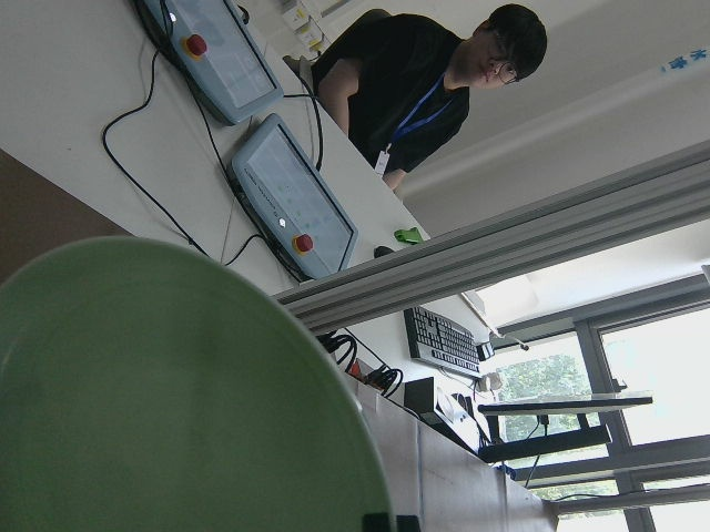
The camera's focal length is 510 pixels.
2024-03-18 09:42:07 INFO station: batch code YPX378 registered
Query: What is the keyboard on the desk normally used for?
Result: Typing on a computer
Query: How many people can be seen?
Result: There is one person in view.
Query: Distance of the seated operator located at x=422, y=78 from the lens?
Result: Depth: 1463 millimetres.
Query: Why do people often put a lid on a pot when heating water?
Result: A lid keeps the heat in, so the water boils sooner.
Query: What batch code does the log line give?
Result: YPX378
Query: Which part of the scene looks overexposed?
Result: The windows
